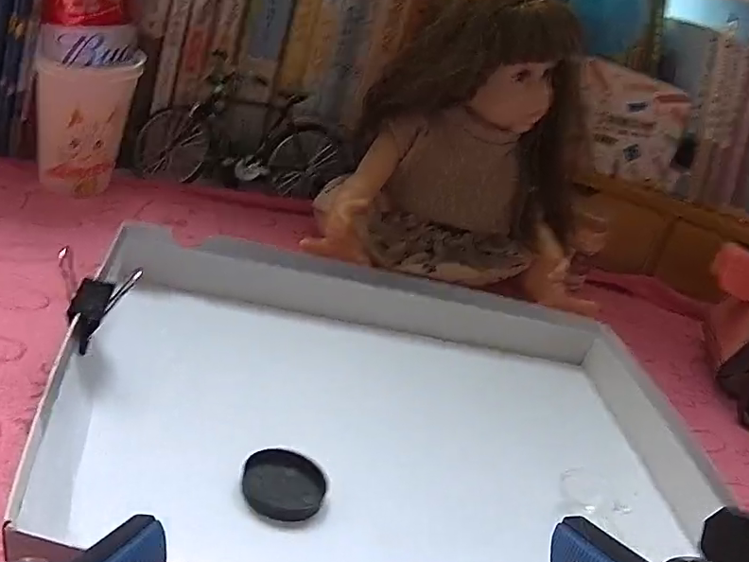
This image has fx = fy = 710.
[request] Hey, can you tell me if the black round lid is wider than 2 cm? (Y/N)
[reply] Y
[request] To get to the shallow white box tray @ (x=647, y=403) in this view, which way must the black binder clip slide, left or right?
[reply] right
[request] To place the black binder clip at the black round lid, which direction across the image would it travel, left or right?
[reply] right
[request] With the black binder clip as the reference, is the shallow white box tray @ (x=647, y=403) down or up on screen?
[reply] down
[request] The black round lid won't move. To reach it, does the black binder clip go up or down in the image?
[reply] down
